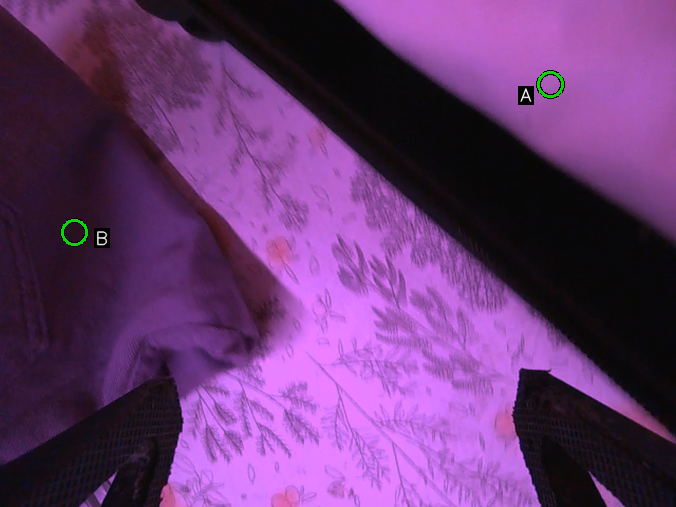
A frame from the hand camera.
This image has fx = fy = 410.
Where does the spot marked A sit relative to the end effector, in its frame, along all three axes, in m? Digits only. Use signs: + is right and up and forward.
[0.063, 0.063, 0.065]
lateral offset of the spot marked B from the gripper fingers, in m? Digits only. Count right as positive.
-0.143
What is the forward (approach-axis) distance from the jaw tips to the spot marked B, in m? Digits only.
0.126
